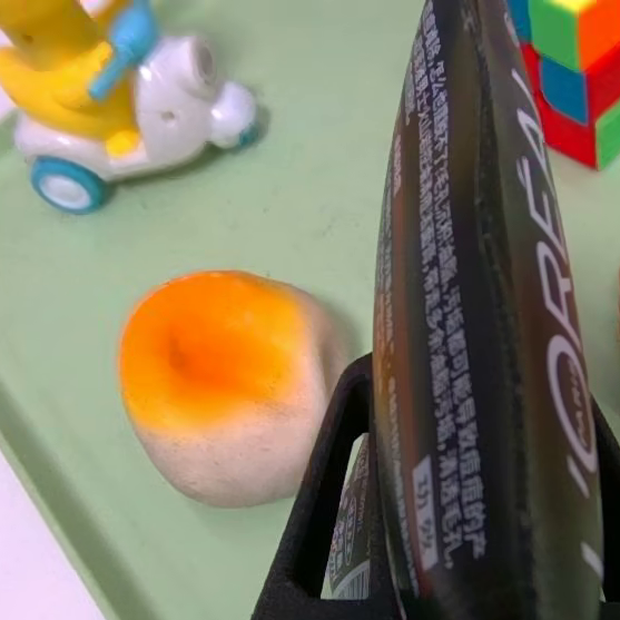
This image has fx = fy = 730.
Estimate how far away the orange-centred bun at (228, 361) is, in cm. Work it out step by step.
True size ≈ 5.8 cm
Endpoints: (180, 490), (261, 277)
Size in the image = √((261 - 180)² + (490 - 277)²) = 228 px
Depth = focal length × true size / size in the image = 730 × 5.8 / 228 = 18.6 cm
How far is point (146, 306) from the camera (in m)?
0.18
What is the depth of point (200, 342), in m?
0.18
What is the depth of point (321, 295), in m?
0.23
